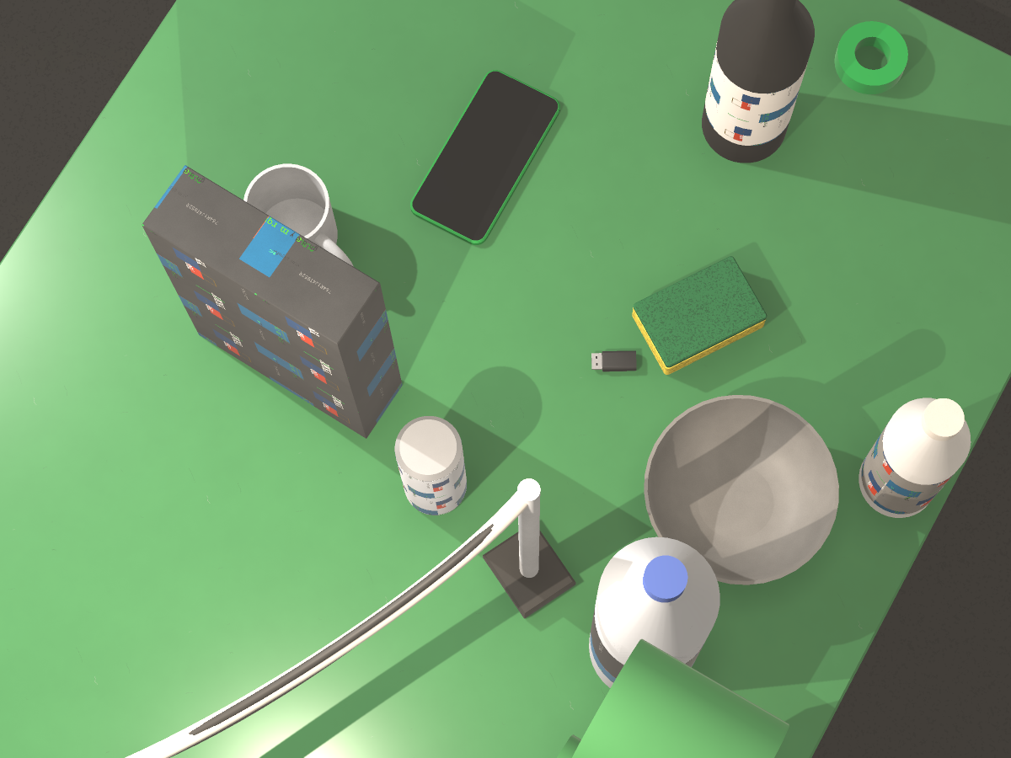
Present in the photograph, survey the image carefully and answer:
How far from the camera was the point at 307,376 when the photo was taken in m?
1.665

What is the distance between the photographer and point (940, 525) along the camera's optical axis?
2.634 meters

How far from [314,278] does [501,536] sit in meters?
0.335

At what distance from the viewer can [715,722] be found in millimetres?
1292

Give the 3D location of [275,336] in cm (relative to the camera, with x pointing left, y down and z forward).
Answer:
(17.8, -3.3, 159.4)

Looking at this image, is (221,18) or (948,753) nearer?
(221,18)

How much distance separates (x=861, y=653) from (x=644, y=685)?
0.453m

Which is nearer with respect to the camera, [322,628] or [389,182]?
[322,628]

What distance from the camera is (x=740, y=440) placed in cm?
173.9

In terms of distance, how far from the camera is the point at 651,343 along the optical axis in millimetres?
1756

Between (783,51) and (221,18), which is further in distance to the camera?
(221,18)

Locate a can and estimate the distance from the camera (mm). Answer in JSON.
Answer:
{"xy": [431, 465], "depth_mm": 1610}

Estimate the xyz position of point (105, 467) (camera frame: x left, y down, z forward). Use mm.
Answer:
(340, 75, 1751)

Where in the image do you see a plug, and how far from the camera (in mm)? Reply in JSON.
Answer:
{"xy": [614, 360], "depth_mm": 1763}

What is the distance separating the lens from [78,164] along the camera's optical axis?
5.998ft

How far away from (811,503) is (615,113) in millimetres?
394

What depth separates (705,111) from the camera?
1.795m

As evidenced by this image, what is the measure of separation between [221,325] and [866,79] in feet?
2.004

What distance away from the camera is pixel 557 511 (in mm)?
1736
